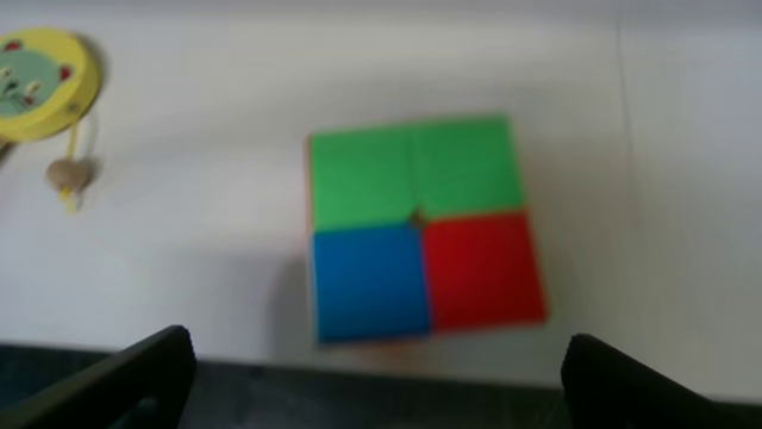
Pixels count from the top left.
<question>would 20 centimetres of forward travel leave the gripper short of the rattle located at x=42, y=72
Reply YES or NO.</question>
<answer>NO</answer>
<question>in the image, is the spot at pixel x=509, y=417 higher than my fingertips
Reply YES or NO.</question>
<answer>NO.</answer>
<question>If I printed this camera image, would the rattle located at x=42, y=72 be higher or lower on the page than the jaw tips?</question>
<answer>The rattle located at x=42, y=72 is higher in the camera image.</answer>
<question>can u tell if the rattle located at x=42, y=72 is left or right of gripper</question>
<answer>Left, that's it.</answer>
